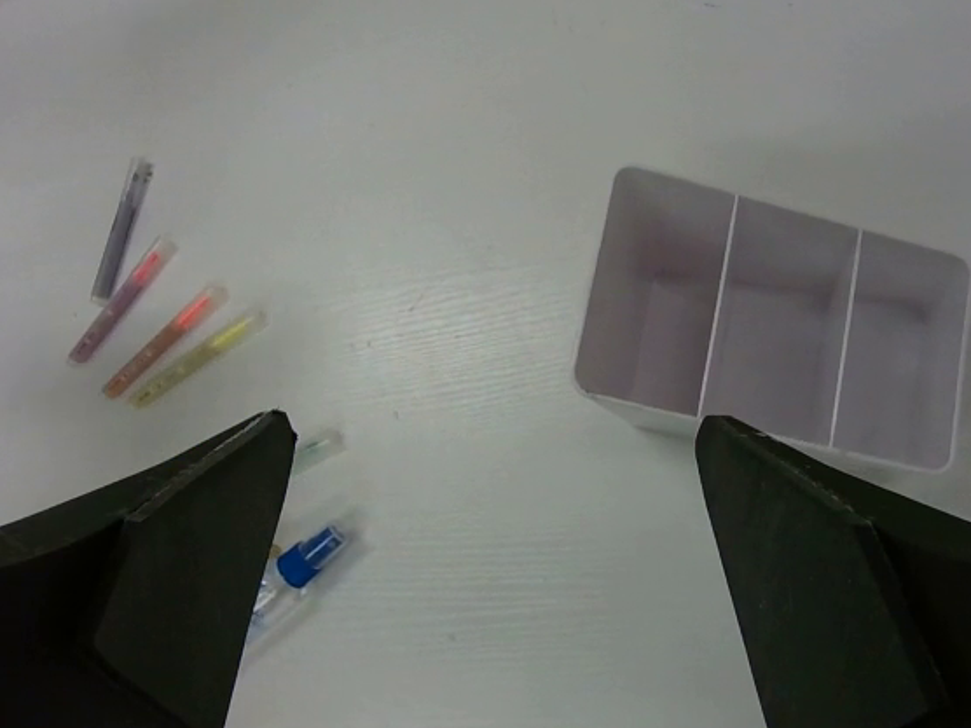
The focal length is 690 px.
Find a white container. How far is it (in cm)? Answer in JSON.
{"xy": [800, 325], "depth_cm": 35.9}
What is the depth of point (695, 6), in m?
0.424
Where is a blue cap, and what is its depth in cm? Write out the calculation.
Location: (311, 554)
Endpoints: (284, 579), (336, 527)
Span in pixels = √((336 − 284)² + (579 − 527)²) = 74 px
True span ≈ 4.2 cm
Distance from the camera = focal length × true span ÷ span in pixels = 690 × 4.2 ÷ 74 = 39.2 cm
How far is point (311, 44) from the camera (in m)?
0.513
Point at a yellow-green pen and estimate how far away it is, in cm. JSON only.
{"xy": [248, 322], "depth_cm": 47.3}
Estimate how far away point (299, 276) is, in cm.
46.9
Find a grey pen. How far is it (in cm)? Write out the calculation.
Location: (140, 170)
Endpoints: (98, 301), (144, 160)
Span in pixels = √((144 − 98)² + (301 − 160)²) = 148 px
True span ≈ 11.6 cm
Distance from the camera = focal length × true span ÷ span in pixels = 690 × 11.6 ÷ 148 = 54.1 cm
